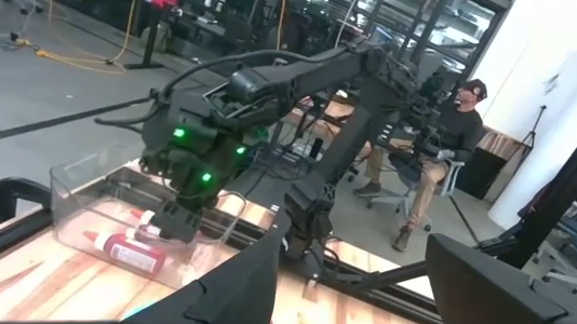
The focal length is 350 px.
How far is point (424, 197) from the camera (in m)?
2.71
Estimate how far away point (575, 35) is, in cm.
359.9
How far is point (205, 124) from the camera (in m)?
0.41
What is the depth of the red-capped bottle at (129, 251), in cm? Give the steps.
True span ≈ 11.3 cm
Edge pixels: (89, 231), (161, 267)
Span in the image = √((161 − 89)² + (267 − 231)²) = 80 px
Distance from the camera = focal length × true span ÷ span in the image = 350 × 11.3 ÷ 80 = 49.4 cm
